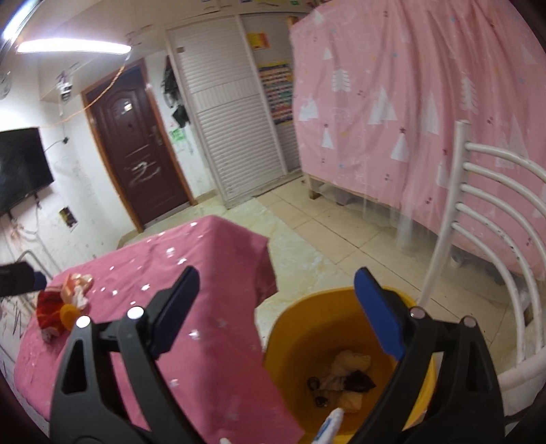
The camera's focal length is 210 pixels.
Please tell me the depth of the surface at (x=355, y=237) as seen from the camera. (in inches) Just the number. 51.2
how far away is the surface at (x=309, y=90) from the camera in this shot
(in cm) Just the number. 132.2
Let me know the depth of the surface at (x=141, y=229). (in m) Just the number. 2.333
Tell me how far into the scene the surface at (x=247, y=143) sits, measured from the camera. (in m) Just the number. 2.011
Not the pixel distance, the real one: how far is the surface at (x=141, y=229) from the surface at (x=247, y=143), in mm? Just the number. 1760
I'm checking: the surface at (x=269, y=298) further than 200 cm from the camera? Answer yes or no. no
